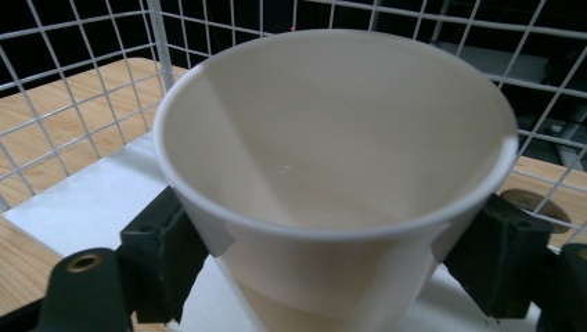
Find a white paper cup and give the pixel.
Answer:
[332, 172]

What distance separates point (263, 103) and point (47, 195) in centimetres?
21.0

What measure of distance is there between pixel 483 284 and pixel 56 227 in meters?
0.228

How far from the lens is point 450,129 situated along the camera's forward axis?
0.237ft

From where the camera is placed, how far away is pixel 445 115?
0.072 metres

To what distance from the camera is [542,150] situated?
1.631 m

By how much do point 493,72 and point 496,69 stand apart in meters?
0.017

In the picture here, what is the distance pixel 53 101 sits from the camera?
34.8cm

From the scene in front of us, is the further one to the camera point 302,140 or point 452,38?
point 452,38

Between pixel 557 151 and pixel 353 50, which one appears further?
pixel 557 151

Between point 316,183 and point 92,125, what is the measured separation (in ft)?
0.961

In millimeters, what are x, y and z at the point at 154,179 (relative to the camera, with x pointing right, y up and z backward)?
(-105, -10, -228)

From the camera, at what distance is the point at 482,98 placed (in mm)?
61

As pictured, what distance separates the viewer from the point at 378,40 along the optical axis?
2.93 inches

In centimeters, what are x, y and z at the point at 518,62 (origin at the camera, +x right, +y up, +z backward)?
(113.8, 51.9, -150.6)

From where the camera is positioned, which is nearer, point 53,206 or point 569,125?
point 53,206

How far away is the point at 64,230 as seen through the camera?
0.613ft

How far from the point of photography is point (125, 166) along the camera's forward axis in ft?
0.783
